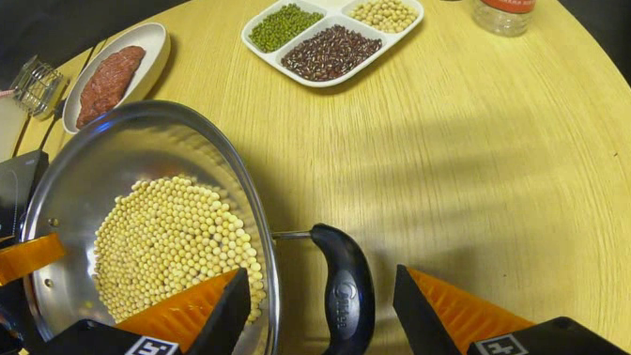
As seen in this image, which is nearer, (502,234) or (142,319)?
(142,319)

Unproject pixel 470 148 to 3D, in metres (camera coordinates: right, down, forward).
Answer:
(0.107, -0.020, 0.187)

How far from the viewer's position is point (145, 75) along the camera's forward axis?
11.30 inches

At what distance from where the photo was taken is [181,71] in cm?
31.6

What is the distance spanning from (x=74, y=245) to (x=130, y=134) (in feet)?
0.50

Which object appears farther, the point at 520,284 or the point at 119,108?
the point at 119,108

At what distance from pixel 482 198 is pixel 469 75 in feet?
0.38

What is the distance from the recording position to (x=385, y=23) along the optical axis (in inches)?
9.51

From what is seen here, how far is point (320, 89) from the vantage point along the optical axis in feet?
0.80

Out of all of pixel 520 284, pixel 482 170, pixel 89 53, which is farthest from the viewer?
pixel 89 53

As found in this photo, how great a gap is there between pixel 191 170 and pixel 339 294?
168mm

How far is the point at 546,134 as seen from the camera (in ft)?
0.56

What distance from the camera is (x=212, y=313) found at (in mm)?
103

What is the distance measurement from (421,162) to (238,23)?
0.998ft

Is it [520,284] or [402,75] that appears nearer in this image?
[520,284]

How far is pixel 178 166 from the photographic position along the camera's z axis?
0.23 metres

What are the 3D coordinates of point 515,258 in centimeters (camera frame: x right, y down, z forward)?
(12.2, 6.0, 15.1)

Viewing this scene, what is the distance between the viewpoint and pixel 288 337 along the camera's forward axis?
6.76 inches

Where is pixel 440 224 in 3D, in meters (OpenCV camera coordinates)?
(0.077, 0.035, 0.174)

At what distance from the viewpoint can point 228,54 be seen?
0.994ft

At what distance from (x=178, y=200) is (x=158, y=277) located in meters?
0.08

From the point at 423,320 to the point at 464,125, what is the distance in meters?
0.15

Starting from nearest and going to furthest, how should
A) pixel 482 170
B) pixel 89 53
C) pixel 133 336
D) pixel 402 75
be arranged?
pixel 133 336
pixel 482 170
pixel 402 75
pixel 89 53
